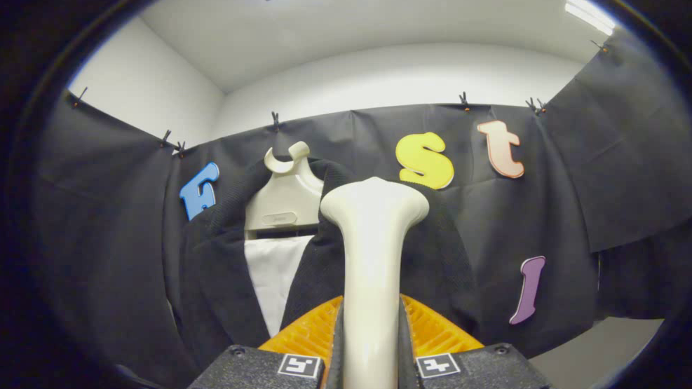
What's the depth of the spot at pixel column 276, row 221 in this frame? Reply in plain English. 26.8cm.
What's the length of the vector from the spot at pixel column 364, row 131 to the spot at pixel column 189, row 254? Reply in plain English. roughly 79.4cm
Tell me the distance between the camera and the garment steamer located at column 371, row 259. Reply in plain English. It's roughly 12.4cm from the lens.
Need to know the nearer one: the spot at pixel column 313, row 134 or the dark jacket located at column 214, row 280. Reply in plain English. That would be the dark jacket located at column 214, row 280.
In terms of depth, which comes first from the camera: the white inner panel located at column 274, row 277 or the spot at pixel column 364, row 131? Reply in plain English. The closer one is the white inner panel located at column 274, row 277.
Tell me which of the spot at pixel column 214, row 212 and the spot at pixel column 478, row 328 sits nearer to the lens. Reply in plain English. The spot at pixel column 478, row 328, it seems.
